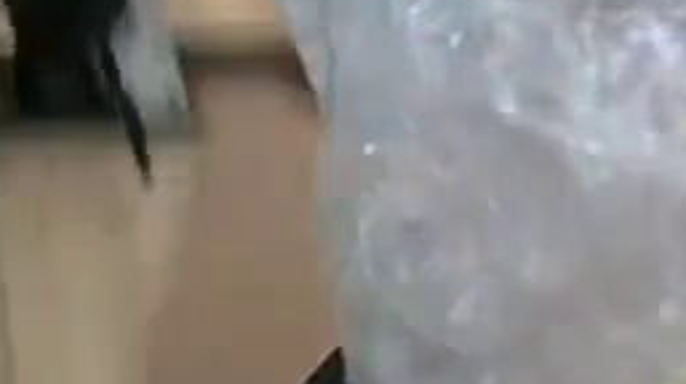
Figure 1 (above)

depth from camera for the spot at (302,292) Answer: 0.573 m from the camera.
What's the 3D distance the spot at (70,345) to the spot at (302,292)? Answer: Approximately 0.146 m.
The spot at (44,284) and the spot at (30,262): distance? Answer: Roughly 0.017 m in a straight line.
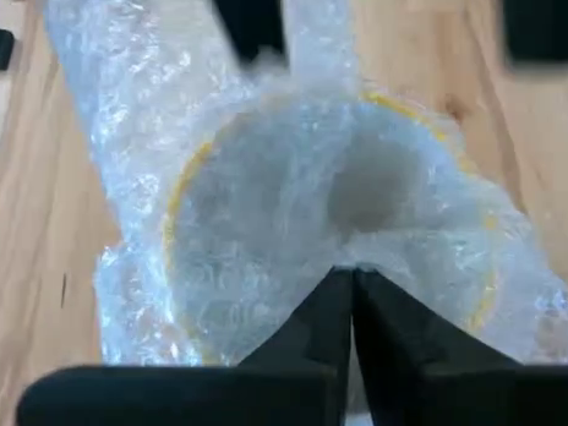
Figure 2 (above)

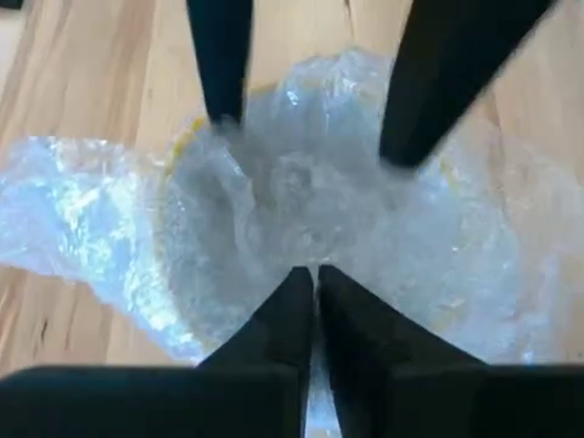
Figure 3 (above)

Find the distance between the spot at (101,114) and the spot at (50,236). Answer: Roughly 0.069 m.
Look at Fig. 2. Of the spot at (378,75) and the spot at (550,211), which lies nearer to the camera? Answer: The nearer one is the spot at (550,211).
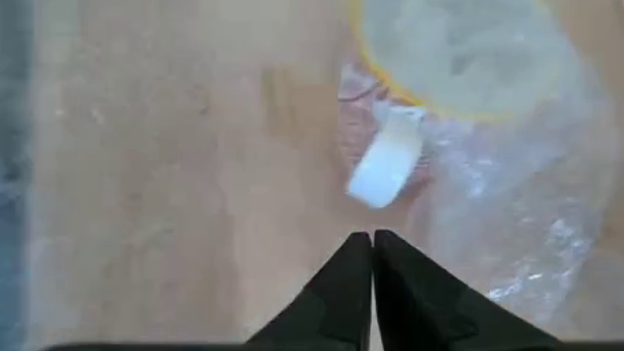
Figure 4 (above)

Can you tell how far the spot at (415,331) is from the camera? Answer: I'd say 0.071 m.
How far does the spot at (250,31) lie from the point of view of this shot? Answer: 0.267 m, roughly.
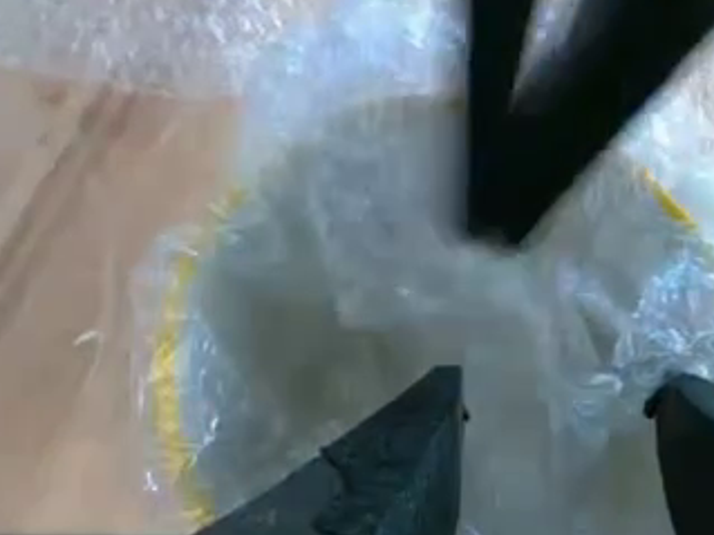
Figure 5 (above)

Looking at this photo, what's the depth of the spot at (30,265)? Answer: That's 0.215 m.
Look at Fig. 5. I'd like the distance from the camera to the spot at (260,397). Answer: Around 0.134 m.
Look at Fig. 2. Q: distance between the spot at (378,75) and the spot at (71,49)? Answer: They're about 0.177 m apart.
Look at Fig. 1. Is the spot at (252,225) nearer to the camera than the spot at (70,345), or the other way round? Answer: The spot at (70,345), by the look of it.
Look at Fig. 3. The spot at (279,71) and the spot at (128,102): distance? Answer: Estimated: 0.085 m.
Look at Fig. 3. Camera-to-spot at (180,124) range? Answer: Somewhere near 0.209 m.
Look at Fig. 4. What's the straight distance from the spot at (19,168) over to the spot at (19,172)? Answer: Somewhere around 0.002 m.
